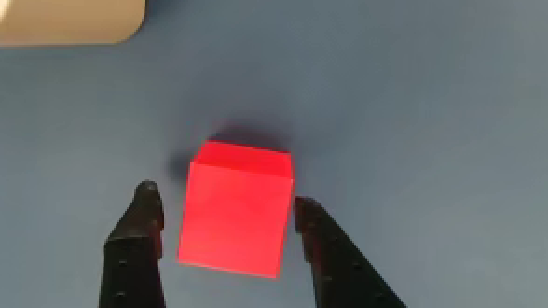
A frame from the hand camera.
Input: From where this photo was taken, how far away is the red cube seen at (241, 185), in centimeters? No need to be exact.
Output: Around 14 cm
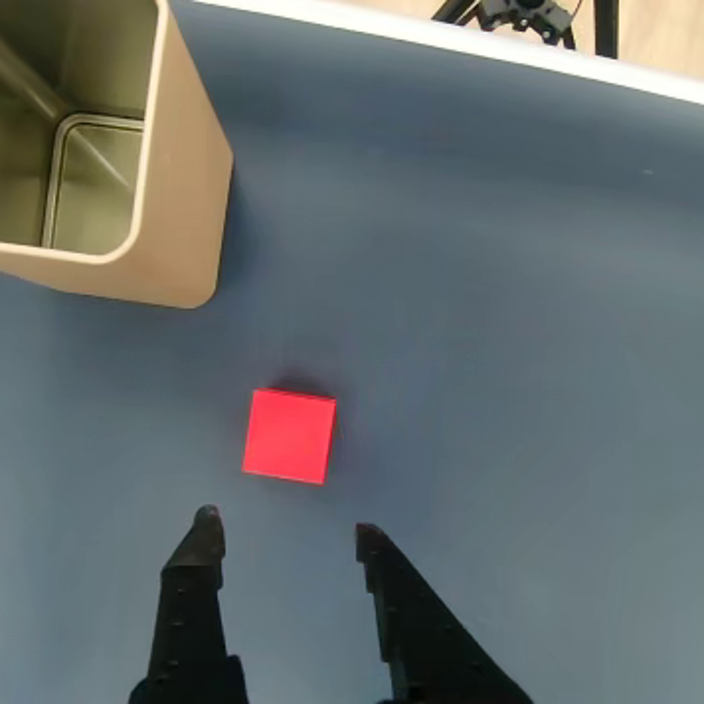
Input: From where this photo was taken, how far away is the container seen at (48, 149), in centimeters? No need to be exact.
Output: Around 19 cm
